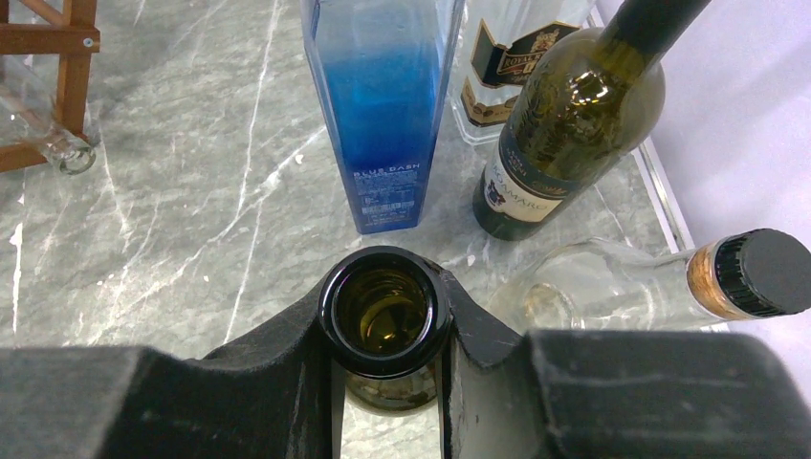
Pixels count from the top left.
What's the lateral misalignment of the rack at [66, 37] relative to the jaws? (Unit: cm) left: 27.2 cm
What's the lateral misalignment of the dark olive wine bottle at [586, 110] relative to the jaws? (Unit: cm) right: 9.5 cm
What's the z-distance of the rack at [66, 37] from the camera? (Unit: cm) around 32.8 cm
